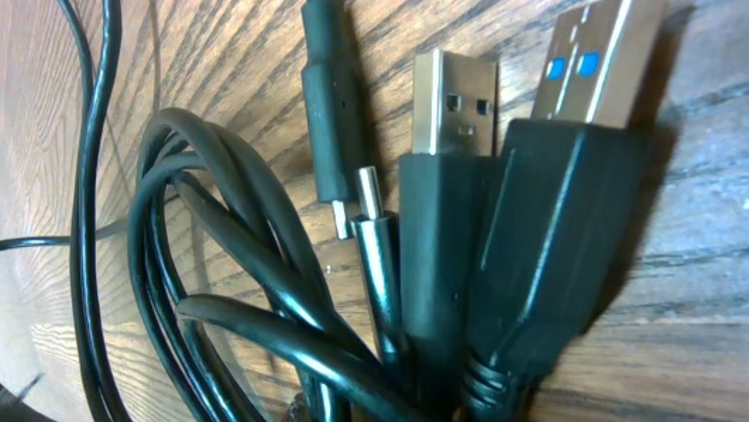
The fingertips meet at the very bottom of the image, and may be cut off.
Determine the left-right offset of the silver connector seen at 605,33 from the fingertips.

Best guess: 2.8 cm to the right.

